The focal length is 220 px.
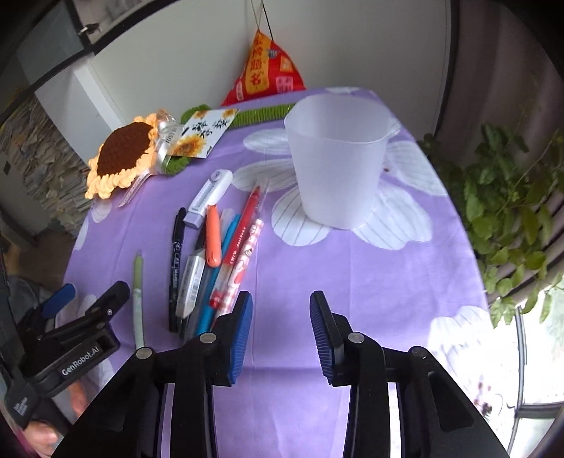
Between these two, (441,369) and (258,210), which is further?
(258,210)

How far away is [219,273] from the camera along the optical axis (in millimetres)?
178

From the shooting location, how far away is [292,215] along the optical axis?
0.679 feet

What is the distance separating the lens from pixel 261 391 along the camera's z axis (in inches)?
5.28

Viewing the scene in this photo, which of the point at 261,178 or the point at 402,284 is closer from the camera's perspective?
the point at 402,284

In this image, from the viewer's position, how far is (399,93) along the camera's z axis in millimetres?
484

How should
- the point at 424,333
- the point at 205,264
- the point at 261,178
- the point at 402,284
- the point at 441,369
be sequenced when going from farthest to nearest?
the point at 261,178
the point at 205,264
the point at 402,284
the point at 424,333
the point at 441,369

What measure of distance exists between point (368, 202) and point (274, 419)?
0.185 m

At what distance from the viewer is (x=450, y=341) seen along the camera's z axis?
11.8 cm

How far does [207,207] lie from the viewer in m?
0.219

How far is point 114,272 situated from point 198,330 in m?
0.161

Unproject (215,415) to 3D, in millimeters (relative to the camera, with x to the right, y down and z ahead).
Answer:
(-52, 141, 127)

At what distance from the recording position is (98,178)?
0.871 feet

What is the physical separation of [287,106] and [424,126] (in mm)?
627

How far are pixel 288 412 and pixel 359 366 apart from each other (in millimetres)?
103

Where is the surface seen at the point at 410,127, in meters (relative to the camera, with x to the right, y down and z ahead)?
(0.459, -0.401, 0.590)

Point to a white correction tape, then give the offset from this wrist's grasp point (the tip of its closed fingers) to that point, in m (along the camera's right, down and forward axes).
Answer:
[207,199], offset (-0.079, -0.081, 0.092)

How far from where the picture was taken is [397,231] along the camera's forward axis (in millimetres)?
176
